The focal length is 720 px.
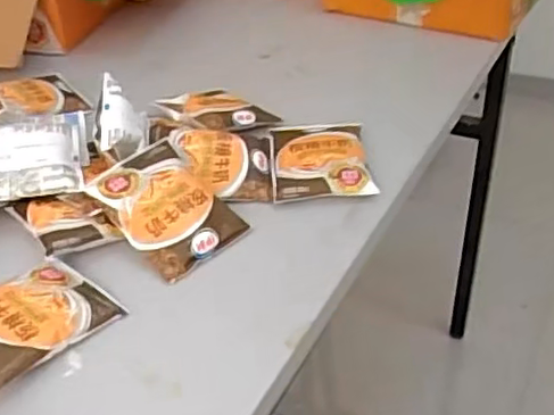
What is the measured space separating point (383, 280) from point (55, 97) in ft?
3.588

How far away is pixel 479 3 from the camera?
984 mm

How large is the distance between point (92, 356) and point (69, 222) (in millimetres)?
147

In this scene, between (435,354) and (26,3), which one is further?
(435,354)

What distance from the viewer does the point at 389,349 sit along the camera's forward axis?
1802 mm

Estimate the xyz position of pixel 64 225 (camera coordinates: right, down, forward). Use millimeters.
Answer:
(-192, 16, 649)

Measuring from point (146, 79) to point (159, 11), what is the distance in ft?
0.858

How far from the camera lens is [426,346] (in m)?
1.716

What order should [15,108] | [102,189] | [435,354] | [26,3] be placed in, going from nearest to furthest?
[102,189], [15,108], [26,3], [435,354]

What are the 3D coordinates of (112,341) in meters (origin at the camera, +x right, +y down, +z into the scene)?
(-0.130, 0.106, 0.567)

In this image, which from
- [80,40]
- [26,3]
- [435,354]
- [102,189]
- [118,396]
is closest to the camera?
[118,396]

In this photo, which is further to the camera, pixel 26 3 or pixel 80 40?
pixel 80 40

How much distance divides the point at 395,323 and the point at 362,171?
1132 mm

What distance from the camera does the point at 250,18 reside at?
1.103m

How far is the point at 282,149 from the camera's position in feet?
2.473

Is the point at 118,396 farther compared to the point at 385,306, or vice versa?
the point at 385,306

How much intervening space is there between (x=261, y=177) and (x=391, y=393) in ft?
4.014

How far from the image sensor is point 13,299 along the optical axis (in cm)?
56.8

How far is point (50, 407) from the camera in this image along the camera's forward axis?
51.7 centimetres

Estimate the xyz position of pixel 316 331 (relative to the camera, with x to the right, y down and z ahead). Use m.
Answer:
(0.032, 0.099, 0.571)

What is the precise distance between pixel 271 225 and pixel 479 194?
84.6 centimetres

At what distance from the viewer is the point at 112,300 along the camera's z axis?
23.42 inches

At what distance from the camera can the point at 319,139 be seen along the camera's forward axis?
0.757 metres
